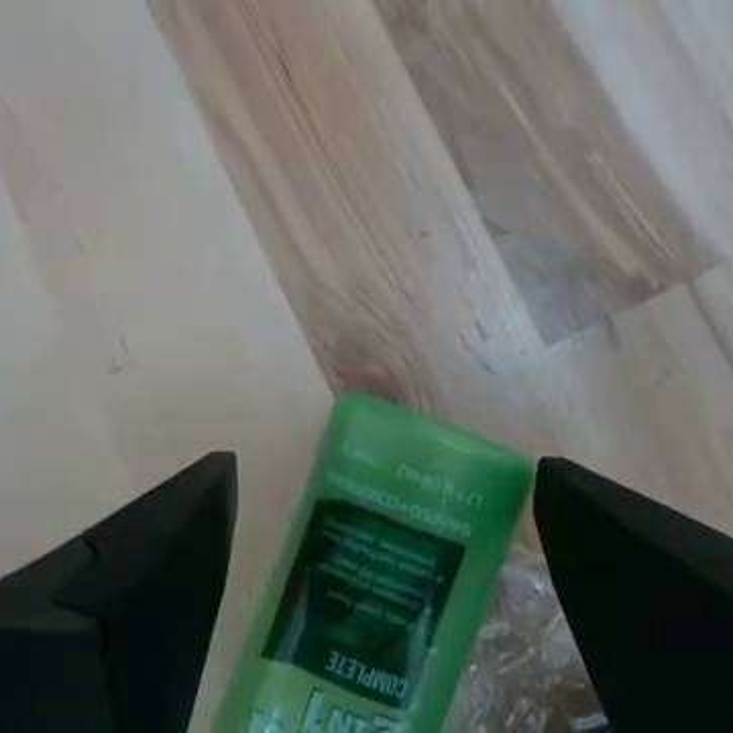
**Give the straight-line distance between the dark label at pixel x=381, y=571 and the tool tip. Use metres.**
roughly 0.014 meters

